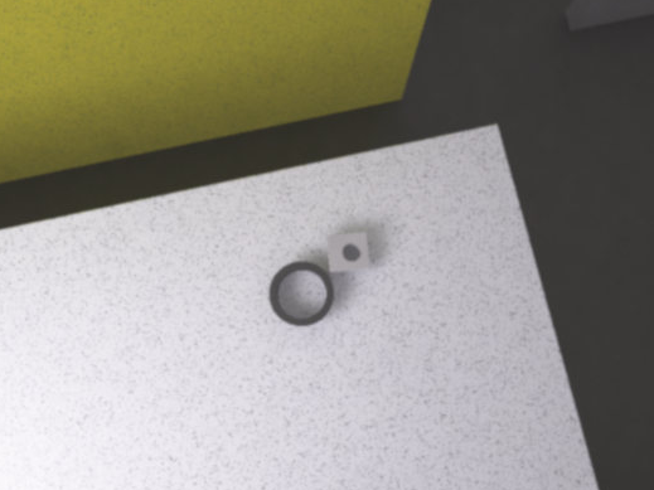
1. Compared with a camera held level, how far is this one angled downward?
80°.
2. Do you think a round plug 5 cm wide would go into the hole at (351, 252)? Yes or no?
No.
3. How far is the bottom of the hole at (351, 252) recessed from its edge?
2 cm.
